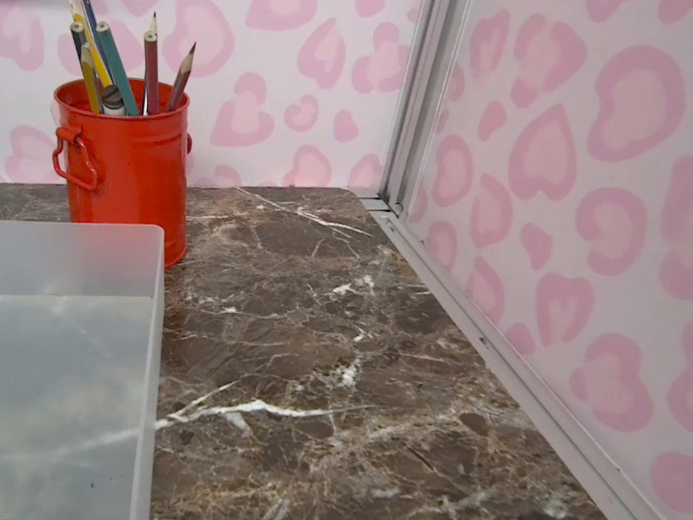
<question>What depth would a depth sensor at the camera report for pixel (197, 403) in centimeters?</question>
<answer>26.8 cm</answer>
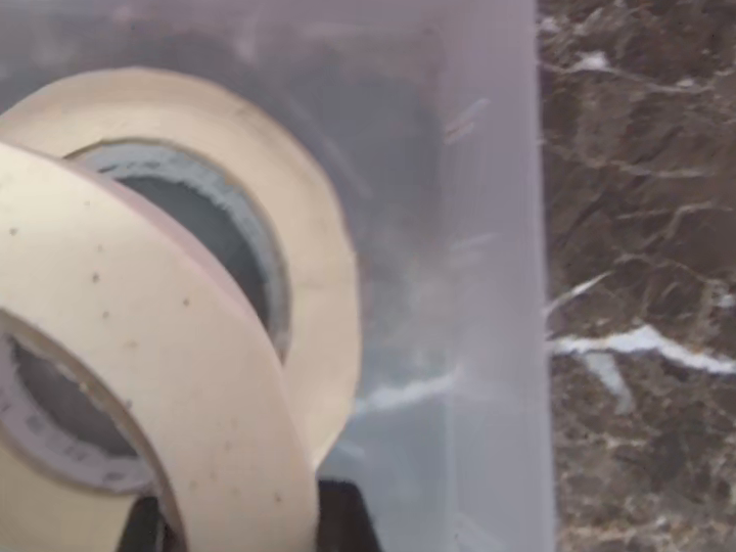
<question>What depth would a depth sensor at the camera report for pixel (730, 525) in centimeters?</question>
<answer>24.8 cm</answer>
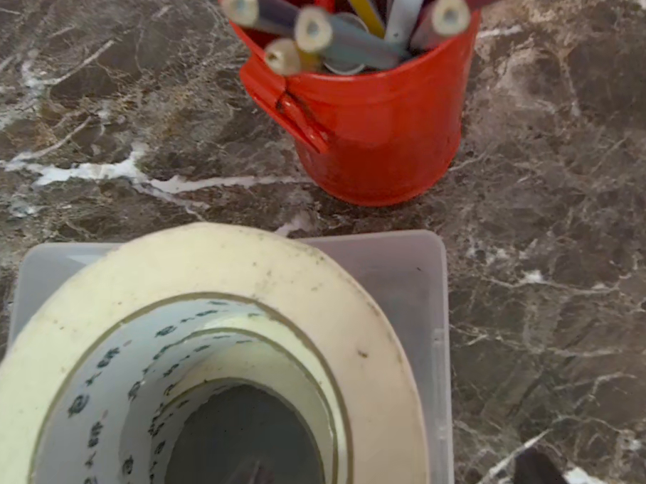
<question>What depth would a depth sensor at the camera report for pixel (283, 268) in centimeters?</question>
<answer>13.2 cm</answer>
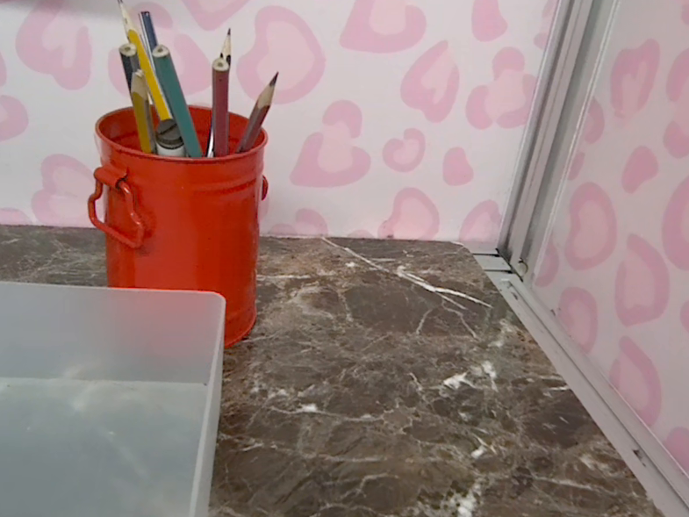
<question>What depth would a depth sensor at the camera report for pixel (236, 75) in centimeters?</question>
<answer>47.8 cm</answer>
